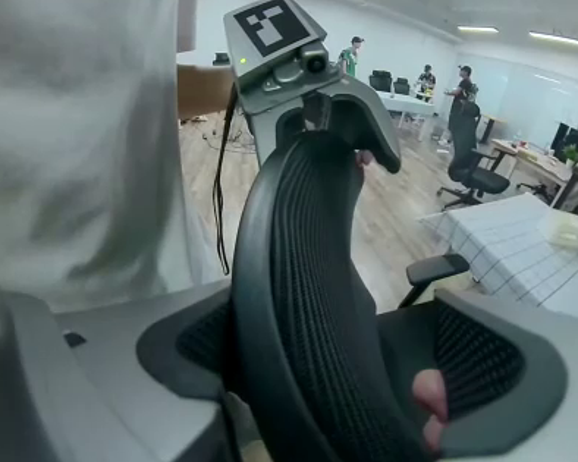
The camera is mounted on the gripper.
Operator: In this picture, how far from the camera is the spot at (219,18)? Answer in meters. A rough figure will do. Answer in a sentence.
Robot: The range from the camera to the spot at (219,18) is 3.31 m.
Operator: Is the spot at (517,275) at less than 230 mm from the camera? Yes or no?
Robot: No.
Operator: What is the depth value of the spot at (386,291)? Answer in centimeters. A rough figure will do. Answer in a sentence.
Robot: From the viewpoint of this photo, the spot at (386,291) is 130 cm away.
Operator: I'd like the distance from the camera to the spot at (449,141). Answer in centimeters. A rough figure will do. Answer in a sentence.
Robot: From where the picture was taken, the spot at (449,141) is about 345 cm away.
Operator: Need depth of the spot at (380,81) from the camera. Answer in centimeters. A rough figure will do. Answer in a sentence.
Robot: In this image, the depth of the spot at (380,81) is roughly 426 cm.
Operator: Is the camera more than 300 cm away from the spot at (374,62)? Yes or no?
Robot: Yes.
